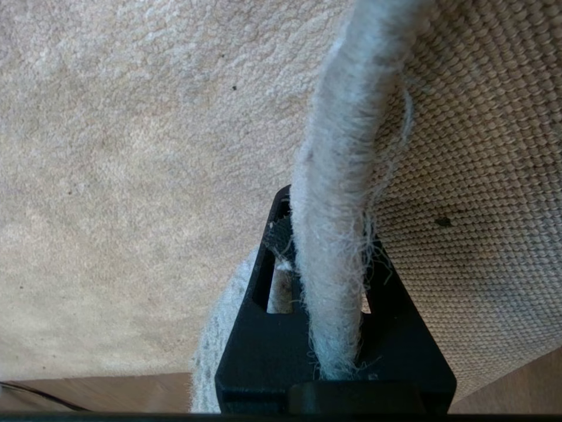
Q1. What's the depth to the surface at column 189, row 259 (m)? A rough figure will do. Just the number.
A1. 0.33

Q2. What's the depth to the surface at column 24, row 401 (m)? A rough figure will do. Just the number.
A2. 0.81

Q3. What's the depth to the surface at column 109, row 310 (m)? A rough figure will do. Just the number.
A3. 0.43

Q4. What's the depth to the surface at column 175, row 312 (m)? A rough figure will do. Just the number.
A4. 0.40

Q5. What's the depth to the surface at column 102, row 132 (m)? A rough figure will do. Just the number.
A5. 0.25

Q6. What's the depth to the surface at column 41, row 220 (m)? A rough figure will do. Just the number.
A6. 0.33

